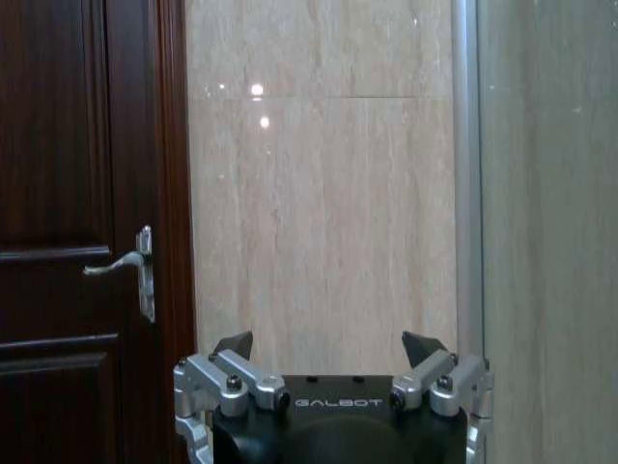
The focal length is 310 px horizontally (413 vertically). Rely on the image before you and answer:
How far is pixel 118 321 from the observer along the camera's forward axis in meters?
0.657

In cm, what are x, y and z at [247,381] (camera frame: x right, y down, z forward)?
(-2.9, 4.8, 13.7)

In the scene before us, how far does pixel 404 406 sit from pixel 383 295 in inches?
19.76

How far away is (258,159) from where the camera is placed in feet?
1.925

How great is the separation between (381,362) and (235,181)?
39.2cm

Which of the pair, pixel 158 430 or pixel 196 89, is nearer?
pixel 196 89

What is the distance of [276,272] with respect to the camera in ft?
1.953

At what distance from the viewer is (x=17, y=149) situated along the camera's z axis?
632 millimetres

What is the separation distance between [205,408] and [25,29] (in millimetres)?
813

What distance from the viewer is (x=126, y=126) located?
2.133ft

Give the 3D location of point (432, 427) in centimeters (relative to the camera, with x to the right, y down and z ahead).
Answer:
(4.9, 5.9, 12.8)

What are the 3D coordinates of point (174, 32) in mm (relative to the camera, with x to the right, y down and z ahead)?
(-245, -271, 547)

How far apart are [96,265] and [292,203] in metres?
0.432

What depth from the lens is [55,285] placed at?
64.3cm

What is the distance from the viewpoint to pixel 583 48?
23.98 inches

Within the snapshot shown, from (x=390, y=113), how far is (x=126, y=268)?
0.592 metres

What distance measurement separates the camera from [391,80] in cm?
61.5

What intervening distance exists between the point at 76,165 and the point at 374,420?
29.57 inches

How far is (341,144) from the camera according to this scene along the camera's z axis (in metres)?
0.605
